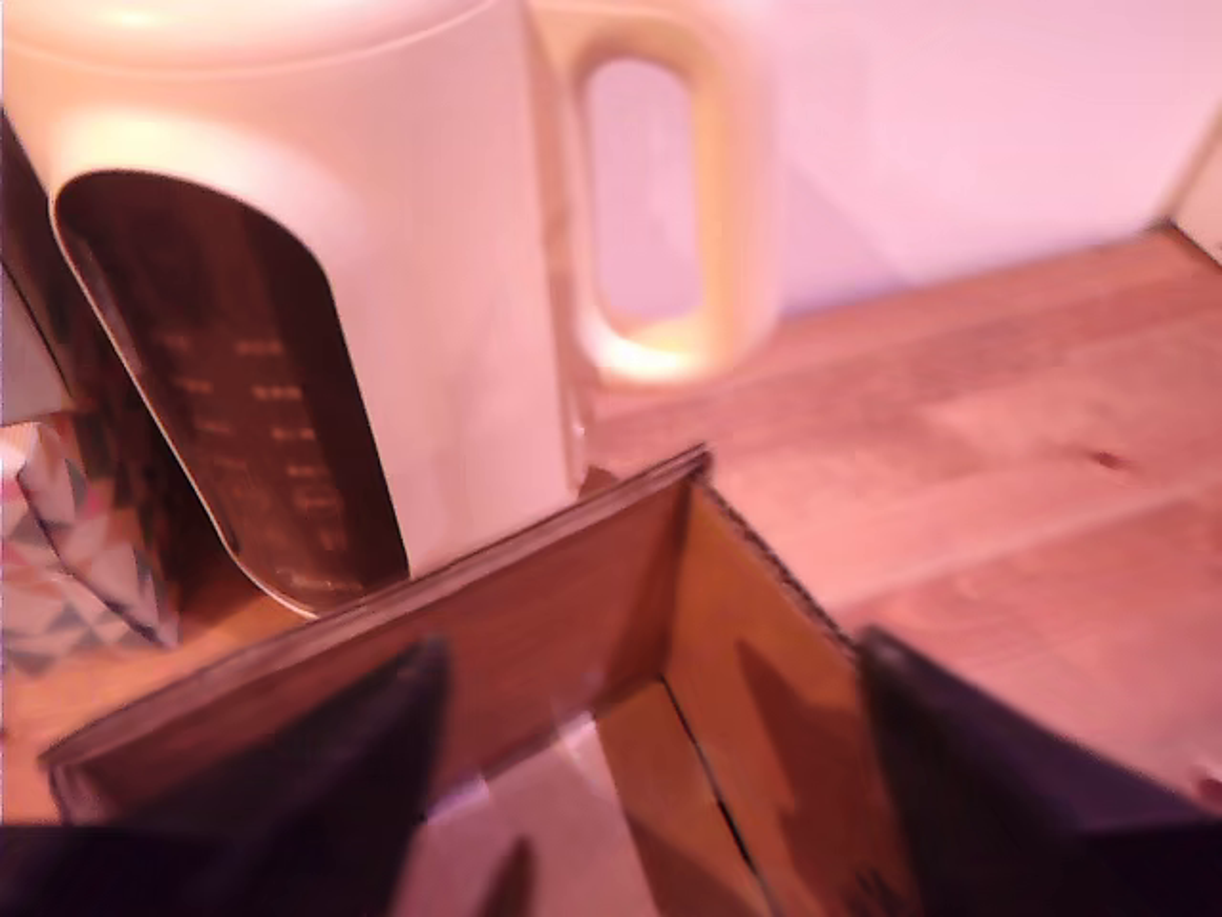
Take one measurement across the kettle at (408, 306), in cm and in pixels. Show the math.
Physical span ≈ 19.9 cm
Endpoints: (92, 306), (776, 306)
Span in pixels = 776 - 92 = 684 px
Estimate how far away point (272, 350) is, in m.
0.23
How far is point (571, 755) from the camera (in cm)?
29.2
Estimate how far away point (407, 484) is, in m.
0.28
